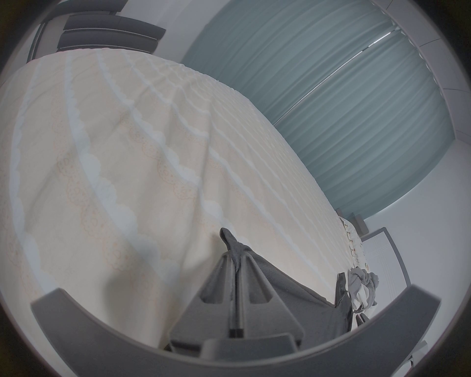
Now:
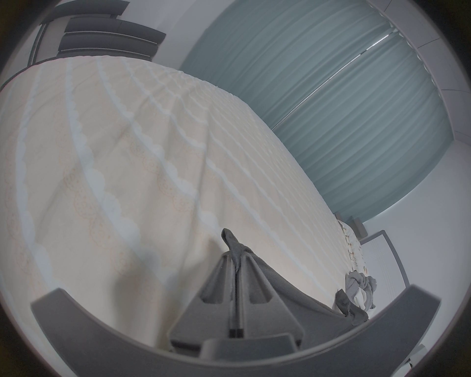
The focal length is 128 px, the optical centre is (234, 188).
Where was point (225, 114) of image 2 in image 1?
[227, 107]
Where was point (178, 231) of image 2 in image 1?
[180, 220]
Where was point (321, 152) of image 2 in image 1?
[323, 148]
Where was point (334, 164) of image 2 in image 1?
[335, 160]
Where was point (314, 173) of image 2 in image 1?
[316, 169]
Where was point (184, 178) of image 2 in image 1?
[186, 165]
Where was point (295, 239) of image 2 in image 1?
[300, 233]
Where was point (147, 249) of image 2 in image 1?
[144, 240]
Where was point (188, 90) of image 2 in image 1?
[189, 82]
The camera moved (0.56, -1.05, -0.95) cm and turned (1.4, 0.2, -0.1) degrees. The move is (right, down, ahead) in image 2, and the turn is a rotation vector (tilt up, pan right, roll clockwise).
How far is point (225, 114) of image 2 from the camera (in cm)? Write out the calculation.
Same point in image 1: (227, 107)
Lens distortion: too large to triangulate
Depth by eye ~ 41.3 cm
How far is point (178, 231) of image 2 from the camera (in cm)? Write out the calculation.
Same point in image 1: (180, 220)
Lens distortion: small
Corrected for the turn = (180, 220) rotated by (-1.4, -0.2, 0.1) degrees = (179, 223)
Shift in y = 223 - 231 = -8 px, too small to triangulate
Depth by eye ~ 11.3 cm
